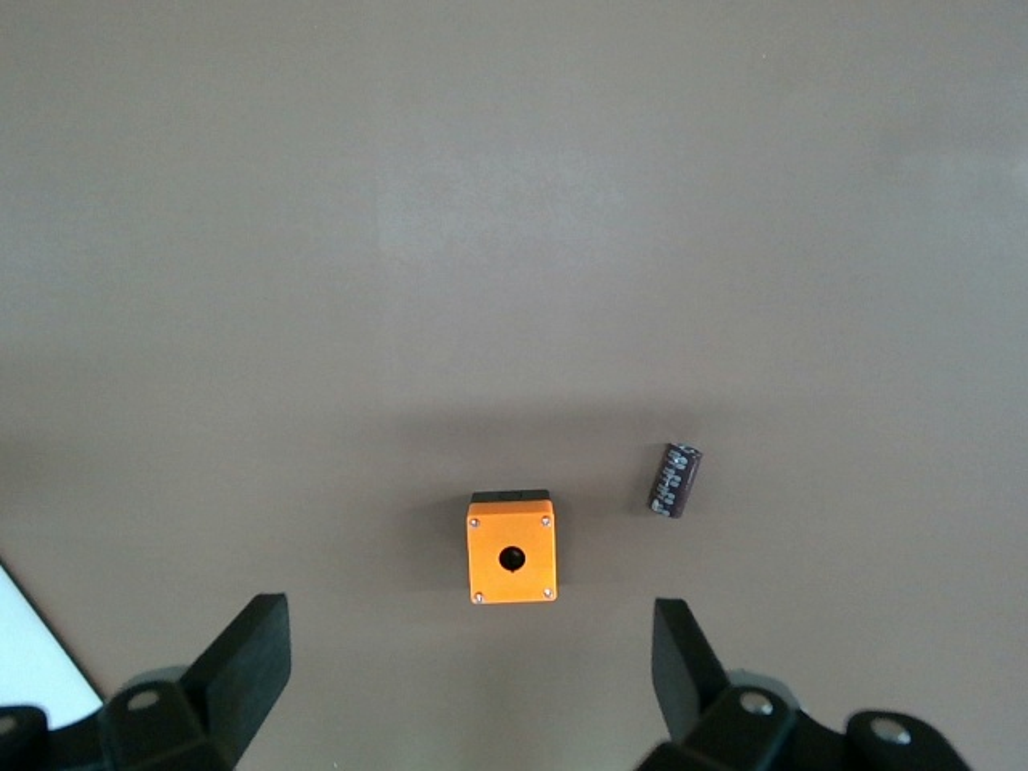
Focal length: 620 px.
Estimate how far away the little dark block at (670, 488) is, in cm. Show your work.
True size ≈ 6.5 cm
Endpoints: (661, 515), (686, 445)
Apparent size = √((686 - 661)² + (515 - 445)²) = 74 px
Distance from the camera = focal length × true size / apparent size = 620 × 6.5 / 74 = 54.5 cm
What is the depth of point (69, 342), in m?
0.55
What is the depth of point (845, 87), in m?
0.52
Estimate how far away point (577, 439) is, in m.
0.56
